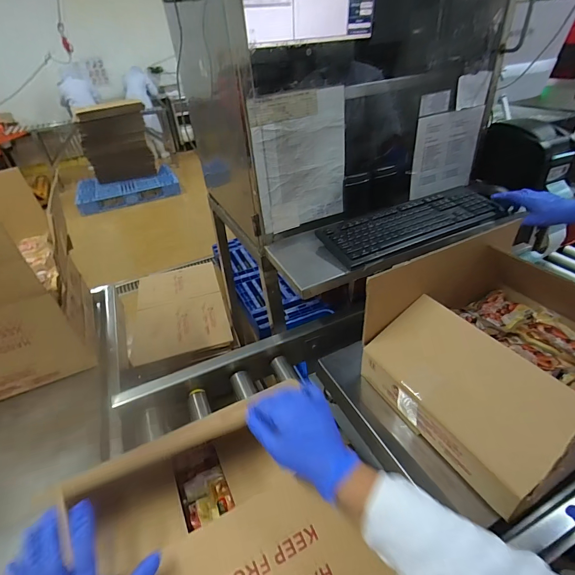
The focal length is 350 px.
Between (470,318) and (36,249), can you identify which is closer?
(470,318)

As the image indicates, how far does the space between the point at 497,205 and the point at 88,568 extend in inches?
38.62

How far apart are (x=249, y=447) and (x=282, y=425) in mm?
145

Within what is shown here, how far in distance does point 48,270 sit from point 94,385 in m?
0.306

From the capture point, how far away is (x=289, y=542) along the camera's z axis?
40.8 cm

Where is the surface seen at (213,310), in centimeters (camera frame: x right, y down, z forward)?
(-35.7, 11.4, 167.9)

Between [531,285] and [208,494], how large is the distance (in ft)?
2.403

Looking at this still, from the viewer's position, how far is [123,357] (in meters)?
1.015

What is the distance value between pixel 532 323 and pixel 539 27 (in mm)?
1172

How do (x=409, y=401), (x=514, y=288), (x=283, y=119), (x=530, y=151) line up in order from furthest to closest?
(x=530, y=151), (x=514, y=288), (x=283, y=119), (x=409, y=401)

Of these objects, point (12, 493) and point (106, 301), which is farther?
point (106, 301)

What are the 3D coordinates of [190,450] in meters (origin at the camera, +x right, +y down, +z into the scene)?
(-0.160, 0.271, 0.566)

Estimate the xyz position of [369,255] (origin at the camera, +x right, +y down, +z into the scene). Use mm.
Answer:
(169, -64, 714)

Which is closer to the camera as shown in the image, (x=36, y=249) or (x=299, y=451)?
(x=299, y=451)

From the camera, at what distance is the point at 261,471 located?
0.506 meters

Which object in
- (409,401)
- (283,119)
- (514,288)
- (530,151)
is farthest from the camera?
(530,151)

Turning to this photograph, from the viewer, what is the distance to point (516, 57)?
1.275m

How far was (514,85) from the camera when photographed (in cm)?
138.8

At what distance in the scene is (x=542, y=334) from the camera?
2.265ft

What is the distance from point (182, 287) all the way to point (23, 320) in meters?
1.107

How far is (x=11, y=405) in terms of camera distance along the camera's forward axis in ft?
2.729

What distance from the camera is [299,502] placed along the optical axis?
0.430 metres

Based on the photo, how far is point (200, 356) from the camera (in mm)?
1407
